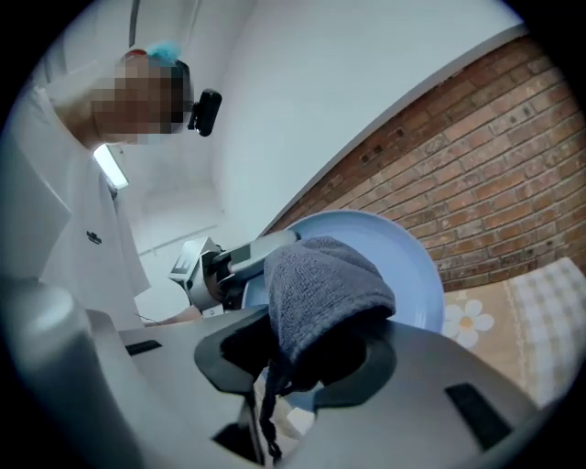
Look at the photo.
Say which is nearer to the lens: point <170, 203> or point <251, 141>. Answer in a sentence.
It's point <251, 141>.
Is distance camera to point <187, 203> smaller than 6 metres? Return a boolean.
True
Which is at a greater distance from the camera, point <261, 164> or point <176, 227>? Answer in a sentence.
Point <176, 227> is the more distant one.
